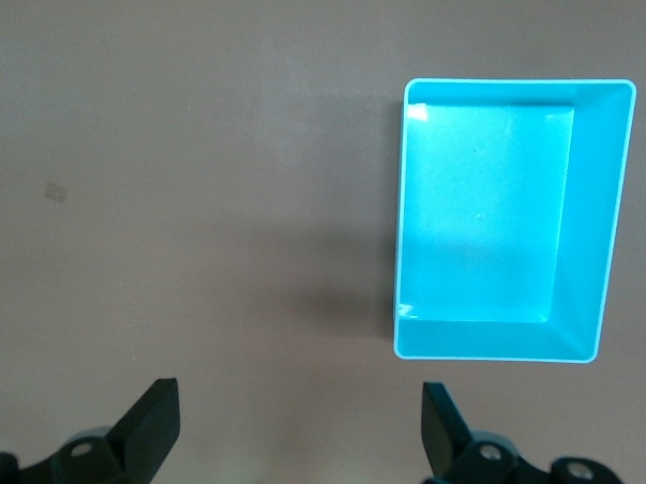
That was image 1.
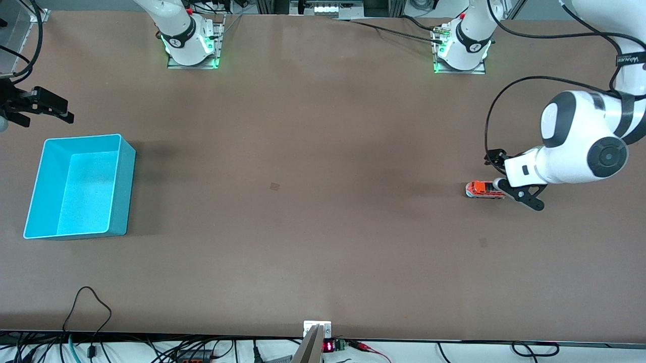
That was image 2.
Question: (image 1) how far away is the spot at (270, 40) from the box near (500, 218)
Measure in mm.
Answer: 381 mm

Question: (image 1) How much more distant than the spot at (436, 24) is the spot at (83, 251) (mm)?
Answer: 85 mm

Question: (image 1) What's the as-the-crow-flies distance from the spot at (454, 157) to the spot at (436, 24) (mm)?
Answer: 168 mm

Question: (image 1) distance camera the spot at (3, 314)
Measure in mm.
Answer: 625 mm

